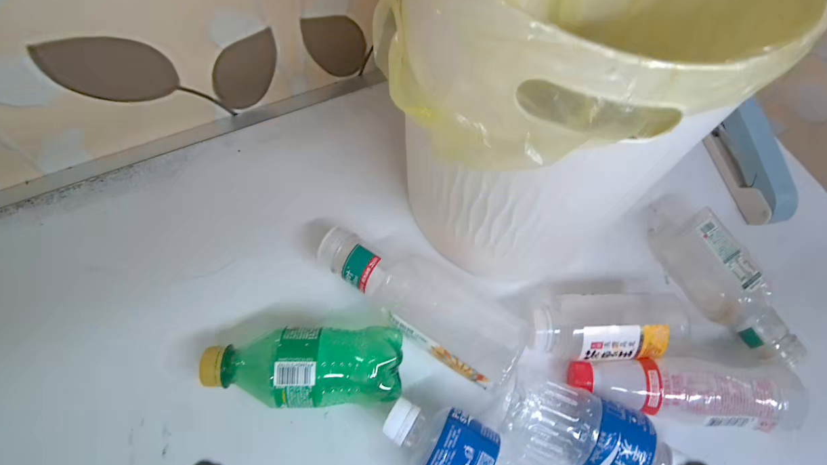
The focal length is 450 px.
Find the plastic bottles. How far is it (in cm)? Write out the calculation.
Position in the image: (322, 368)
Opposite edges: (198, 374), (402, 360)
Span in the image = √((402 - 198)² + (374 - 360)²) = 204 px
True span ≈ 16.1 cm
Depth = focal length · true span / span in the image = 450 · 16.1 / 204 = 35.5 cm
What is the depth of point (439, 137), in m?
0.284
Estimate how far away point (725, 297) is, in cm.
45.1
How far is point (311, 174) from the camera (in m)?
0.500
